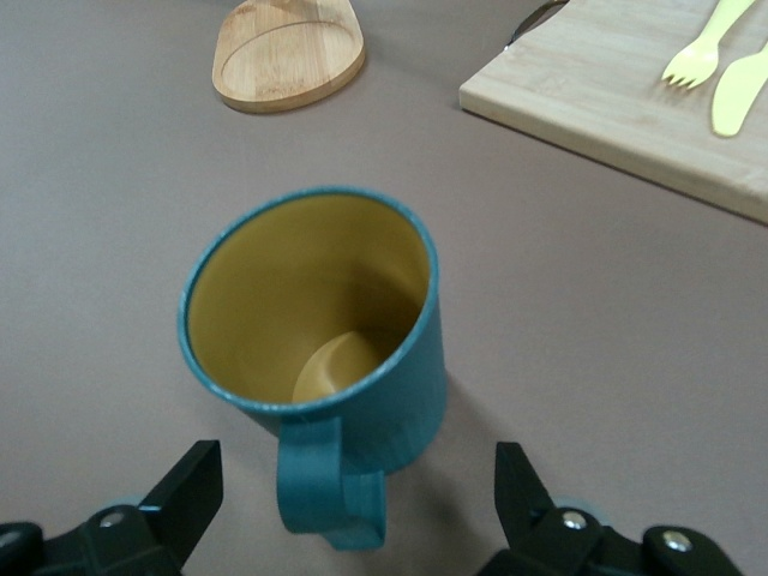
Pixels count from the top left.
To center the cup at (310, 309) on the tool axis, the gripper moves 0.025 meters to the left and 0.051 meters up.
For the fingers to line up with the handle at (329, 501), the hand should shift 0.005 meters to the left.
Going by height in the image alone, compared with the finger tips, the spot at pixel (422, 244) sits higher.
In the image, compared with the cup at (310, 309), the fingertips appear lower.
